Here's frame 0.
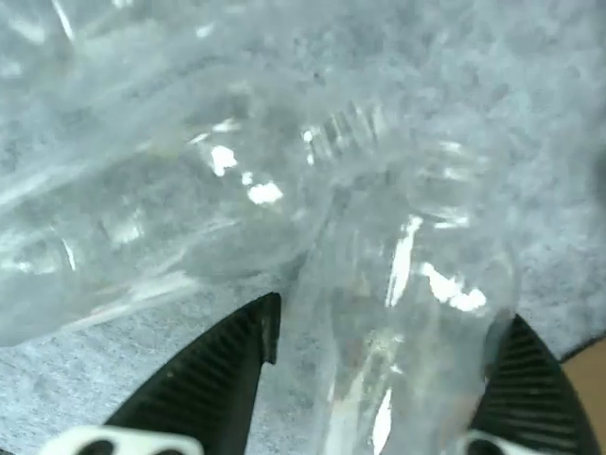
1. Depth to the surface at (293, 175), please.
About 0.107 meters from the camera.
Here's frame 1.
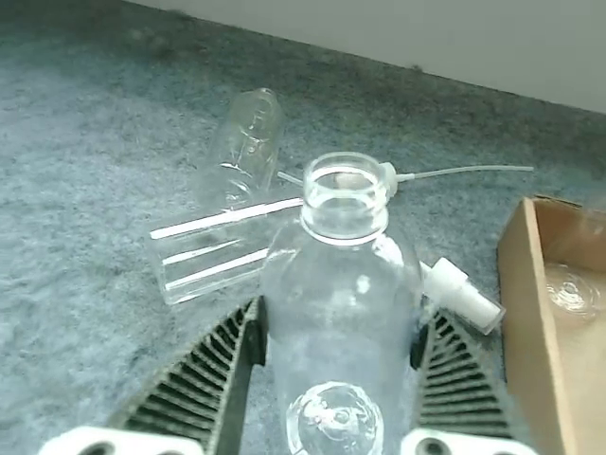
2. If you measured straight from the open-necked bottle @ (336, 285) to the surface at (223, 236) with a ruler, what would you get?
The distance is about 0.163 meters.
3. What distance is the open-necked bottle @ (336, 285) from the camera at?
It's 0.105 meters away.
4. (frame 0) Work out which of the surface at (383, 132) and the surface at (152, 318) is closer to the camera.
The surface at (383, 132) is closest.
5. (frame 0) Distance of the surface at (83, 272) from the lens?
Around 0.142 meters.
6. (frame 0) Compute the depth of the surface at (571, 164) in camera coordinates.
It's 0.102 meters away.
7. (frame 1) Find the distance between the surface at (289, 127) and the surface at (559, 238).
Around 0.204 meters.
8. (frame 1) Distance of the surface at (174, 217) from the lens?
The camera is 0.261 meters from the surface at (174, 217).
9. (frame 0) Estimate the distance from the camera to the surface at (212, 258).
Approximately 0.132 meters.
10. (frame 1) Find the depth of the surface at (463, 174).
Somewhere near 0.324 meters.
